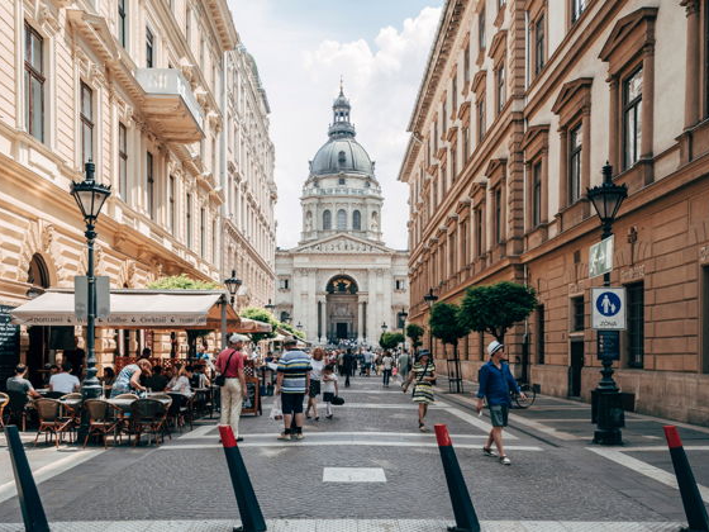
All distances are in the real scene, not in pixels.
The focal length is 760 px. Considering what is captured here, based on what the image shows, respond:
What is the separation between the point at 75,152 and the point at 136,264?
6311mm

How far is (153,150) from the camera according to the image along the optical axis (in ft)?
86.3

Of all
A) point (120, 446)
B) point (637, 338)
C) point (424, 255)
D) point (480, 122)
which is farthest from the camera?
point (424, 255)

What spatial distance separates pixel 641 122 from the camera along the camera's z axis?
17053 mm

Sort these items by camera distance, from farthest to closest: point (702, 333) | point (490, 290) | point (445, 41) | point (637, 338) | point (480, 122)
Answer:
1. point (445, 41)
2. point (480, 122)
3. point (490, 290)
4. point (637, 338)
5. point (702, 333)

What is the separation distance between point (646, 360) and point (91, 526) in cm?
1320

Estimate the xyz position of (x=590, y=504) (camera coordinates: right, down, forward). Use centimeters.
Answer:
(235, 238, 761)

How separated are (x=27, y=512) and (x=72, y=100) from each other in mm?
14657

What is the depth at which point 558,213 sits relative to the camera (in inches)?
885

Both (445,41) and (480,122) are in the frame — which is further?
(445,41)

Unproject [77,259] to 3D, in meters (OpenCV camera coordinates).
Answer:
(-6.96, -0.17, 19.18)

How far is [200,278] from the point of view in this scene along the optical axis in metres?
34.1

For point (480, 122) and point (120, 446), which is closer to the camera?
point (120, 446)

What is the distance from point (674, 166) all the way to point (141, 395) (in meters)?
11.2

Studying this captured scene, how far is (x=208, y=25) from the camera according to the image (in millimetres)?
36946

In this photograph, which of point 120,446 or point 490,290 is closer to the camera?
point 120,446

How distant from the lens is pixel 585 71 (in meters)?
20.6

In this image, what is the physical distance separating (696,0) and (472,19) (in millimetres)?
23364

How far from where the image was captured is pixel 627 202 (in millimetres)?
17364

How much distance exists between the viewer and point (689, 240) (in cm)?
1469

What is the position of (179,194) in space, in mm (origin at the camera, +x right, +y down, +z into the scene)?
(-6858, -2797, 29837)

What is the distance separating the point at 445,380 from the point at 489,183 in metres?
10.6

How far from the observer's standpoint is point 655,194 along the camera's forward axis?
1573cm
